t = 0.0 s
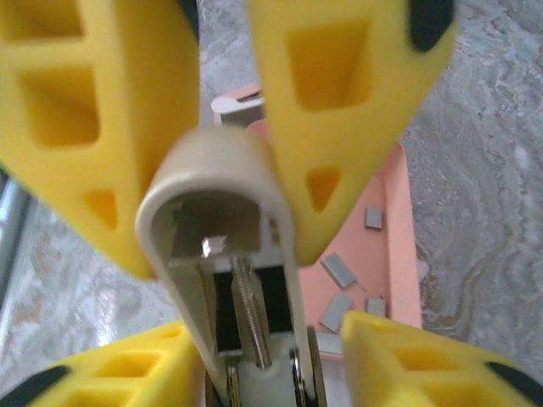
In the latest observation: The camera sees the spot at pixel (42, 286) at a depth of 23.9 cm.
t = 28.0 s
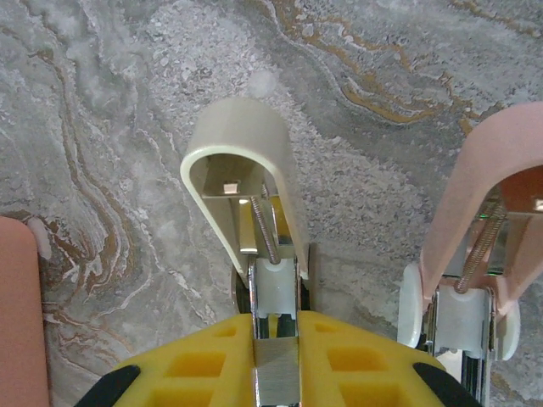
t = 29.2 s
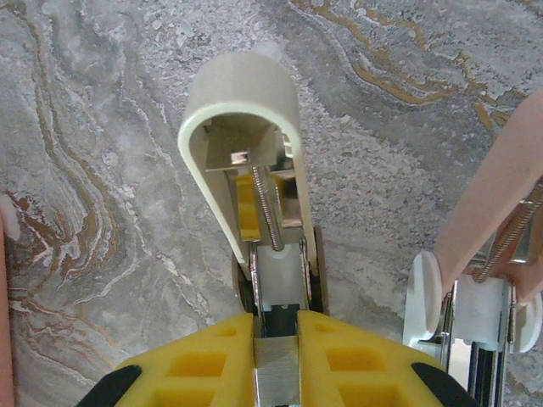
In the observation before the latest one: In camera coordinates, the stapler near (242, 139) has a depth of 6.4 cm.
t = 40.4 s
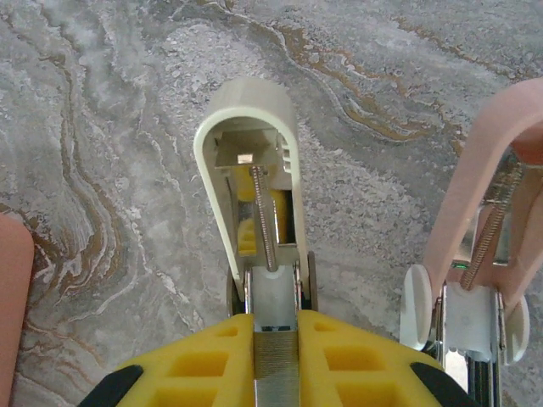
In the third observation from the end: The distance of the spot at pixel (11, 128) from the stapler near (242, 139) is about 16.0 cm.
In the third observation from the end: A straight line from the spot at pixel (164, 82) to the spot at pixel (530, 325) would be 16.9 cm long.
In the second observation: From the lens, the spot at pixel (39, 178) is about 15.6 cm away.
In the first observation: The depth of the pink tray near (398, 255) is 22.8 cm.
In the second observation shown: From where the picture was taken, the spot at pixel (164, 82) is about 14.7 cm away.
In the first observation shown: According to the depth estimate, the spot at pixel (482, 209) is 28.4 cm from the camera.
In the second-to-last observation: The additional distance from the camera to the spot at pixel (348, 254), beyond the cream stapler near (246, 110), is 5.8 cm.
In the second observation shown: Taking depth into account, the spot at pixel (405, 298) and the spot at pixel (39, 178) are 16.7 cm apart.
